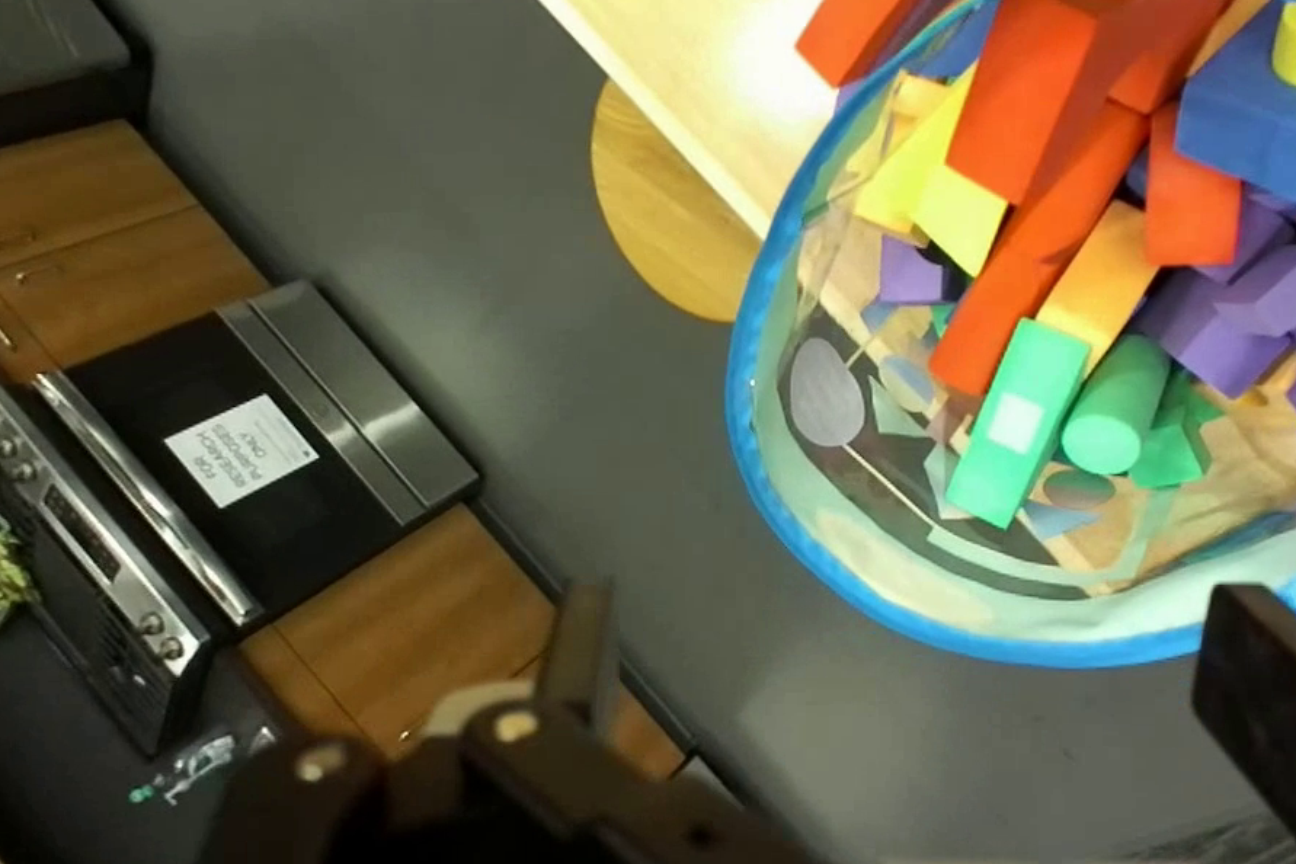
the green rectangular block at column 1045, row 360 grasp width: 4.1 centimeters
length (the green rectangular block at column 1045, row 360): 10.5 centimeters
range the green rectangular block at column 1045, row 360 to the orange block at column 1194, row 195: 10.0 centimeters
